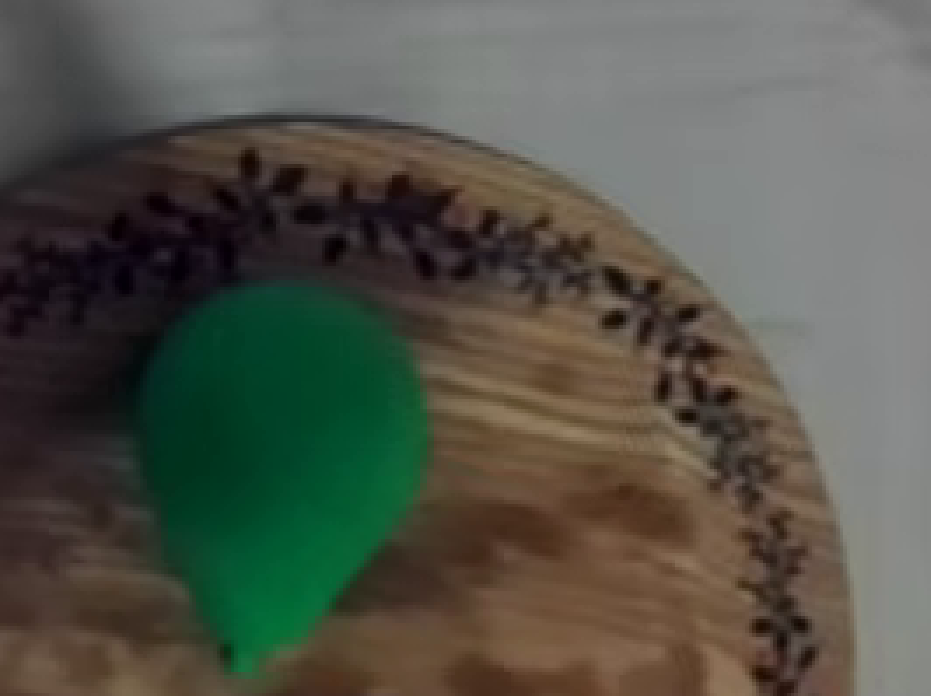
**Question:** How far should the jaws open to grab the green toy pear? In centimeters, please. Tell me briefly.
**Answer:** Side to side, the width of the green toy pear is about 5.9 cm.

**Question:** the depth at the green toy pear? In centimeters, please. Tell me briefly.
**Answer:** The green toy pear lies at roughly 26.4 cm from the camera.

